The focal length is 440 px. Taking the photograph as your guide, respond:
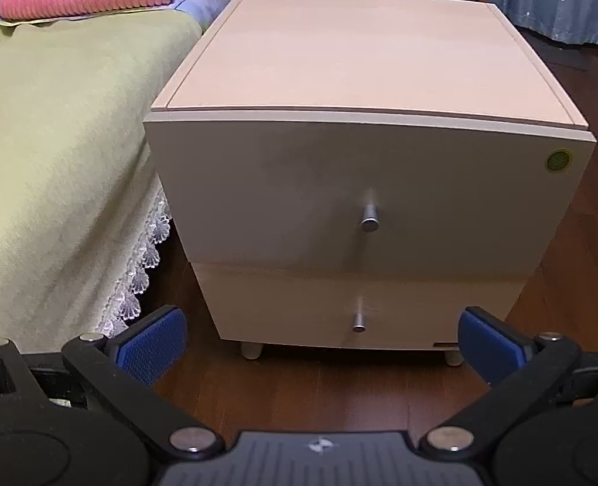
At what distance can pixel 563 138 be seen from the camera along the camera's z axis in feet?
1.020

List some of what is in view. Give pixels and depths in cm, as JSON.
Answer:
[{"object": "bedside cabinet", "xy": [369, 155], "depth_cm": 35.2}]

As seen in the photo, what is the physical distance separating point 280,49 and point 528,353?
0.408 meters

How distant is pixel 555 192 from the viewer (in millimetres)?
353

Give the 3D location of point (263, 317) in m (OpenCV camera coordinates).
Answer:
(-0.046, 0.097, 0.566)

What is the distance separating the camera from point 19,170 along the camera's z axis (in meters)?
0.433

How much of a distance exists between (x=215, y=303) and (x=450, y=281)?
0.944 ft

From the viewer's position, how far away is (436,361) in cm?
67.1

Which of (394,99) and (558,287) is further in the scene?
(558,287)

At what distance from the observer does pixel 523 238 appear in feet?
1.325

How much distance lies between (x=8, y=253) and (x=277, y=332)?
36.0 cm

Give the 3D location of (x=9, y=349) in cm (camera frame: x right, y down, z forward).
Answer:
(-6.9, 2.7, 8.6)

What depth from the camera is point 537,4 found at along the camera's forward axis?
4.739 feet

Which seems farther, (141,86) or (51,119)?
(141,86)

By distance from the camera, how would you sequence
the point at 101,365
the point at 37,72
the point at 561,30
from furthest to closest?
the point at 561,30
the point at 37,72
the point at 101,365

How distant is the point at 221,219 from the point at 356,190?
137 mm

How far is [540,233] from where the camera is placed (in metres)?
0.395

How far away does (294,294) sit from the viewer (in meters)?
0.516
